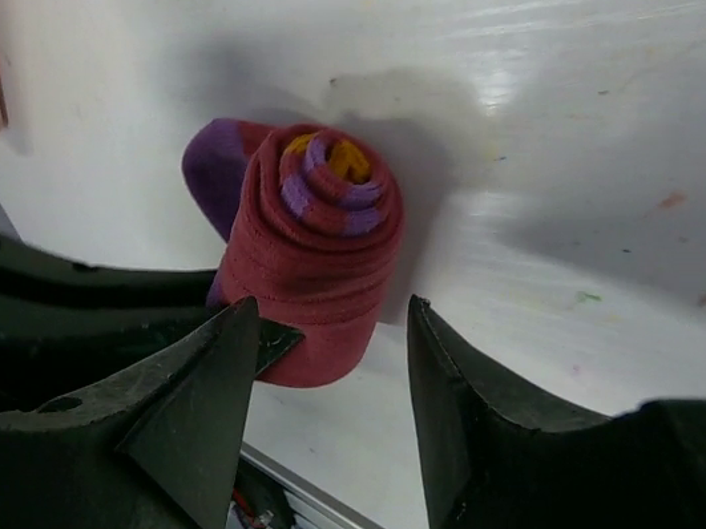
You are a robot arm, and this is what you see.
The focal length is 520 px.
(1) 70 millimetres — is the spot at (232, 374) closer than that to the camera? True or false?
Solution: False.
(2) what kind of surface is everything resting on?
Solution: a shiny white tabletop with small colored specks
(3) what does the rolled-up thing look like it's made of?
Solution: soft knit fabric
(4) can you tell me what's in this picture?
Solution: a rolled-up reddish piece of knitwear, probably a sock, with purple stripes and a bit of yellow, sits on a scuffed white surface with dark gripper fingers around it.
